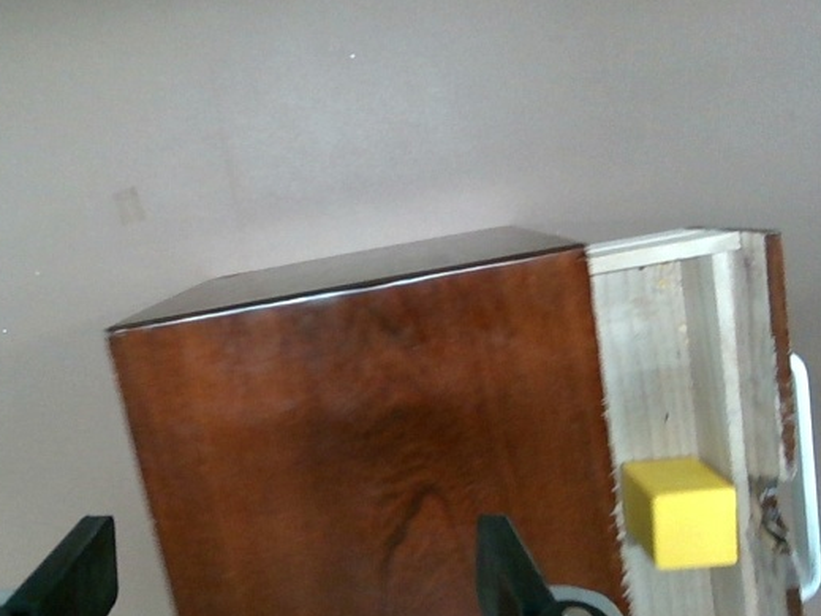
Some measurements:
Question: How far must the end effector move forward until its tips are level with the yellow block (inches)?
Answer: roughly 7.5 inches

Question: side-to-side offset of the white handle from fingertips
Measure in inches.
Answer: right: 10.6 inches

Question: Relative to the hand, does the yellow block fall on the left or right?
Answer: right

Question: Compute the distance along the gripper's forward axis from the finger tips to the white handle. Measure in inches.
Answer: roughly 6.5 inches

